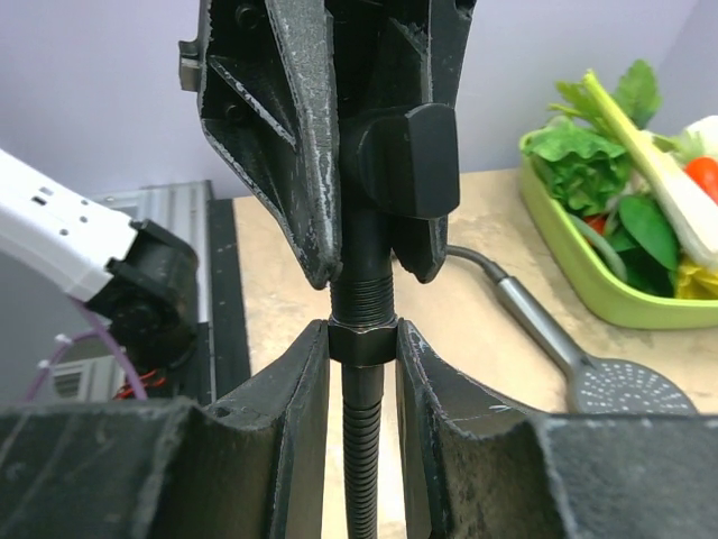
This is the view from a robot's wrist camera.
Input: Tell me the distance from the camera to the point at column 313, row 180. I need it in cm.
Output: 10.7 centimeters from the camera.
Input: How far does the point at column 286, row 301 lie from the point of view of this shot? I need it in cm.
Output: It's about 52.5 centimeters away.
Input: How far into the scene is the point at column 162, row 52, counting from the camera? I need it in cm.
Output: The camera is 52.5 centimeters from the point at column 162, row 52.
